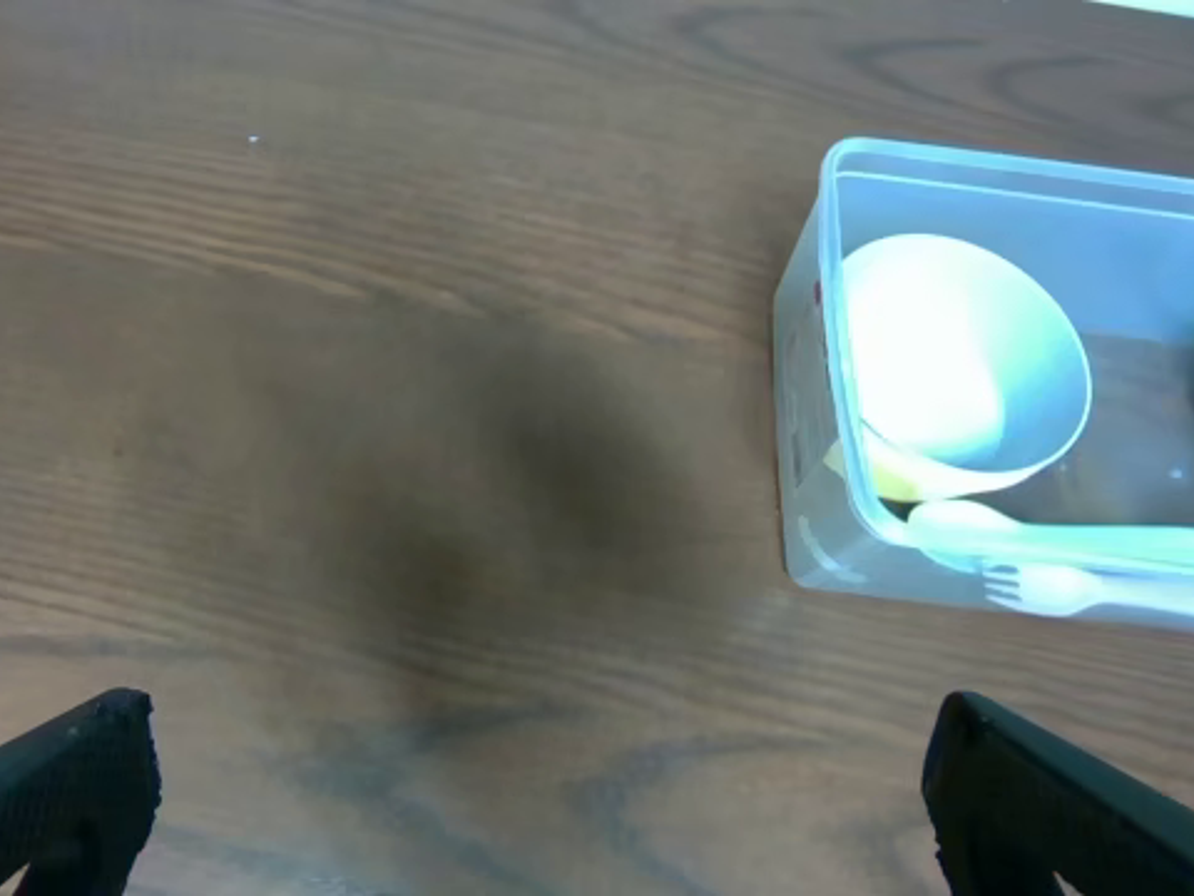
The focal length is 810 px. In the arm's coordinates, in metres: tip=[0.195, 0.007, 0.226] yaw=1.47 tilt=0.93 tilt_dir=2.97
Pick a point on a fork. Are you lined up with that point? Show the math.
Fork: at (1048, 588)
Going straight down, the gripper lands at: (468, 817)
Error right in the picture: about 0.227 m
Error up in the picture: about 0.083 m
Picture right, in the arm's axes = (cos(yaw), sin(yaw)) = (cos(1.47), sin(1.47)) = (0.101, 0.995)
Picture up, in the arm's axes = (-sin(yaw), cos(yaw)) = (-0.995, 0.101)
Move = error right * picture right + error up * picture up = 0.227 * (0.101, 0.995) + 0.083 * (-0.995, 0.101) = (-0.060, 0.234) m
Target = tip + move = (0.195, 0.007) + (-0.060, 0.234) = (0.135, 0.241) m
Length of the move = sqrt((-0.060)^2 + 0.234^2) = 0.242 m
Lined up (within 0.02 m)? 0.242 >= 0.02, so no
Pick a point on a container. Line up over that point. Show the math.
Container: at (1167, 260)
Going straight down, the gripper lands at: (468, 817)
Error right in the picture: about 0.321 m
Error up in the picture: about 0.243 m
Picture right, in the arm's axes = (cos(yaw), sin(yaw)) = (cos(1.47), sin(1.47)) = (0.101, 0.995)
Picture up, in the arm's axes = (-sin(yaw), cos(yaw)) = (-0.995, 0.101)
Move = error right * picture right + error up * picture up = 0.321 * (0.101, 0.995) + 0.243 * (-0.995, 0.101) = (-0.209, 0.344) m
Target = tip + move = (0.195, 0.007) + (-0.209, 0.344) = (-0.014, 0.351) m
Length of the move = sqrt((-0.209)^2 + 0.344^2) = 0.403 m
Lined up before the move (within 0.02 m)? 0.403 >= 0.02, so no
